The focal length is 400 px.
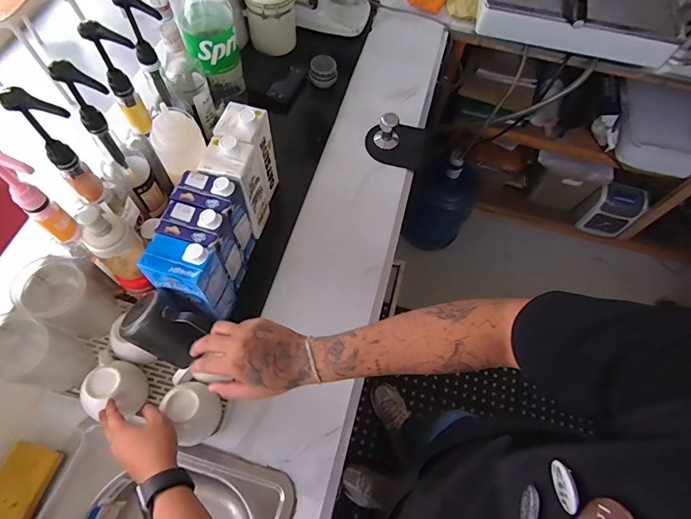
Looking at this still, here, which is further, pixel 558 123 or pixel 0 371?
pixel 558 123

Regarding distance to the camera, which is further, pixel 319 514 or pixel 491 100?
pixel 491 100

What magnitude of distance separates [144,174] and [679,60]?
4.643 ft

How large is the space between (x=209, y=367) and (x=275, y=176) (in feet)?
1.521

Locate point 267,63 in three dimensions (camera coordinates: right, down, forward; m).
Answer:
(-0.212, -0.530, 1.086)

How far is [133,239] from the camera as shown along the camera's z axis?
0.599m

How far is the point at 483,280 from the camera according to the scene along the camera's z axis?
2033mm

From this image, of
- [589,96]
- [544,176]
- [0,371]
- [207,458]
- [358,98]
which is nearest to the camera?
[0,371]

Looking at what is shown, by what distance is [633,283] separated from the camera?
1.851 m

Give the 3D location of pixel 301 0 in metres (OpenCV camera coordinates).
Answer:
(-0.111, -0.659, 1.024)

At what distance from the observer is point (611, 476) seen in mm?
243

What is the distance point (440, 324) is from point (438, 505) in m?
0.174

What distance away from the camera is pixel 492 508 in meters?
0.349

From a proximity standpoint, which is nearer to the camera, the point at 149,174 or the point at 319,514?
the point at 319,514

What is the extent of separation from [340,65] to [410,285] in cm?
119.6

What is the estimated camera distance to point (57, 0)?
2.134 m

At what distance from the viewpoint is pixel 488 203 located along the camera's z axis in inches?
70.98

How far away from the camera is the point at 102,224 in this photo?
54.0cm

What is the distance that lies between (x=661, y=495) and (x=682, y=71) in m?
1.348

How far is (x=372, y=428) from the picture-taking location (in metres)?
1.451

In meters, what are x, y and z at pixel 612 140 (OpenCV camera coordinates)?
(0.956, -0.426, 1.440)

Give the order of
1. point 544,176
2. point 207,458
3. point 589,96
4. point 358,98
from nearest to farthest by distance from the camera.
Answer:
point 207,458 < point 358,98 < point 589,96 < point 544,176

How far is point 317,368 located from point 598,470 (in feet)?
0.947
